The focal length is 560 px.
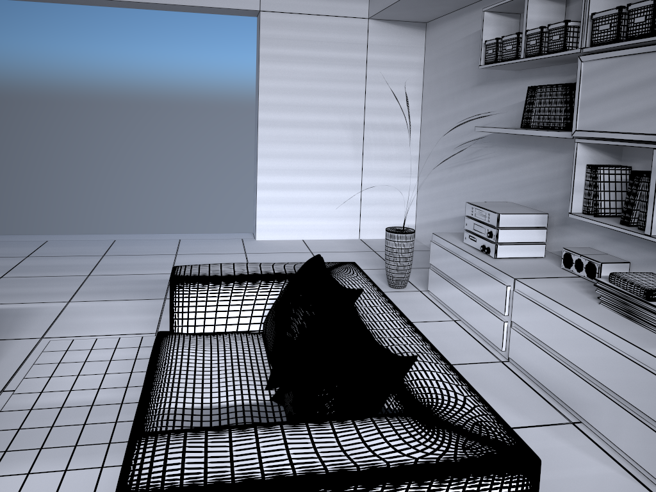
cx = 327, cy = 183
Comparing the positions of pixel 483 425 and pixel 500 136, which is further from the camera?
pixel 500 136

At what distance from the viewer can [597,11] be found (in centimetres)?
281

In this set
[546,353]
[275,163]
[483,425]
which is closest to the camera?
[483,425]

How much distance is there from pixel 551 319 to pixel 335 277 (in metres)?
1.02

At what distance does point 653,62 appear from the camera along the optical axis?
237 centimetres

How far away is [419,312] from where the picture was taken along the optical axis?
3.70 metres

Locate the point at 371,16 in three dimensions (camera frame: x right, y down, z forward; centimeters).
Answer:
(42, -162, 548)

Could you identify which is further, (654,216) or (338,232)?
(338,232)

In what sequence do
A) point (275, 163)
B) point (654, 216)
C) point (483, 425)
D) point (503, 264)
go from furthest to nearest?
point (275, 163), point (503, 264), point (654, 216), point (483, 425)

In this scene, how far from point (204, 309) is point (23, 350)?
118 centimetres

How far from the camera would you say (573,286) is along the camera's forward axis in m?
2.85

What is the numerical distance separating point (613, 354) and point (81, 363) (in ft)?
7.92

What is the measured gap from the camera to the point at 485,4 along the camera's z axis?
447 centimetres

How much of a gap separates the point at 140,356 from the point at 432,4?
11.7ft

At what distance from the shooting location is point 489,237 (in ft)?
11.0

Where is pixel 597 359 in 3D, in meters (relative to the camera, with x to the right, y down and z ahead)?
(1.09, 0.71, 2.28)

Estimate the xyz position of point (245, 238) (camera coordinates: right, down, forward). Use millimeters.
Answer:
(-838, 560, 5701)

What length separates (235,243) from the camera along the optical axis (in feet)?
17.9

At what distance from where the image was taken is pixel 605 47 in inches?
106

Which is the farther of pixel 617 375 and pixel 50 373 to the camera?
pixel 50 373

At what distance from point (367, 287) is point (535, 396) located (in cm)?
101

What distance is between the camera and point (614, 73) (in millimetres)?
2596

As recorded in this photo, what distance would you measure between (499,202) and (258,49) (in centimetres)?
278
